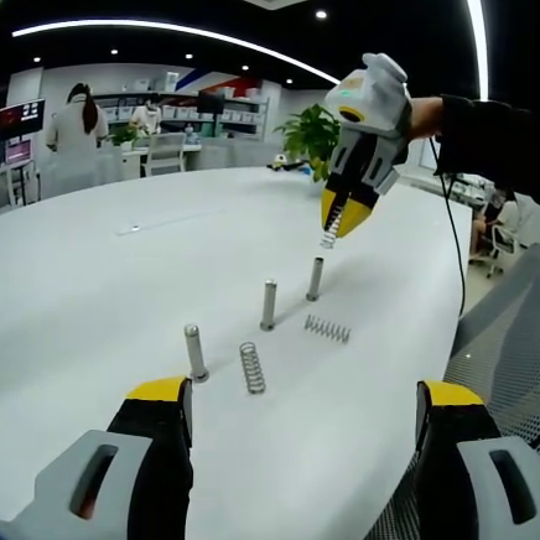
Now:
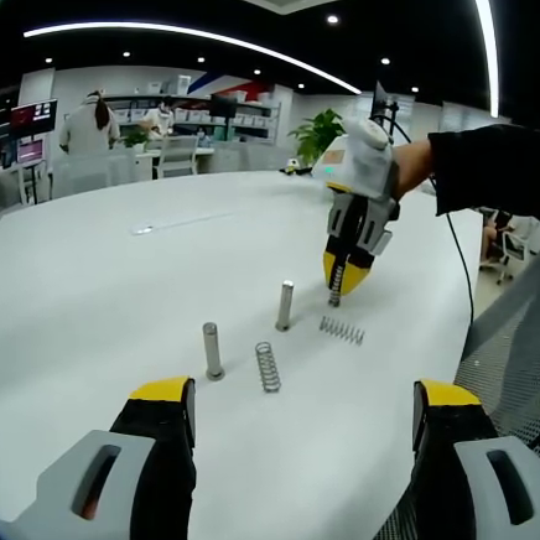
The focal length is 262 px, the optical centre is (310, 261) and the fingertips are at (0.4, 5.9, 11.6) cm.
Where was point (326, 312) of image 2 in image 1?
[311, 311]
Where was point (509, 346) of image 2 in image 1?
[501, 343]
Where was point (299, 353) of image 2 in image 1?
[284, 353]
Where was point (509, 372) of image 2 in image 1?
[500, 370]
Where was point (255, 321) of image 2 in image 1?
[239, 321]
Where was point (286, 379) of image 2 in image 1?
[271, 380]
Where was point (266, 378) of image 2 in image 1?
[251, 379]
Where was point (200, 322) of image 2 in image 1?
[181, 324]
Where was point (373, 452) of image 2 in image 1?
[363, 454]
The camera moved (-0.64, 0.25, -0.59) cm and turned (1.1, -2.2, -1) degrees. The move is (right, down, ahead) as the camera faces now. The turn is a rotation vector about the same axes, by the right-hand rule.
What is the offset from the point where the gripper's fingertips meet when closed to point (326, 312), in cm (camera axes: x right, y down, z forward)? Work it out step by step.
In image 1: (311, 311)
Lens distortion: small
Without the rotation = (311, 311) rotated by (-1.1, 2.2, 1) degrees = (320, 316)
Parallax in x = 320 − 326 = -6 px, too small to triangulate
Depth ≈ 32.5 cm
Right of the camera = (x − centre x) × depth ÷ focal length = (326 − 310) × 32.5 ÷ 262 = 2.0 cm
Down from the camera = (y − centre y) × depth ÷ focal length = (312 − 261) × 32.5 ÷ 262 = 6.3 cm
From the fingertips = (right, down, depth) − fingertips = (2.0, 6.3, 32.5) − (0.4, 5.9, 11.6) = (1.6, 0.4, 20.9) cm
Would closing now pinch that exact spot? no
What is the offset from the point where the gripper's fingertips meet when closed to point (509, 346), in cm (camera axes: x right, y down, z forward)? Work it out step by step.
In image 1: (501, 343)
Lens distortion: too large to triangulate
Depth ≈ 22.1 cm
Right of the camera ≈ 22.5 cm
Down from the camera ≈ 9.6 cm
From the fingertips = (right, down, depth) − fingertips = (22.5, 9.6, 22.1) − (0.4, 5.9, 11.6) = (22.1, 3.7, 10.5) cm
Would closing now pinch that exact spot? no
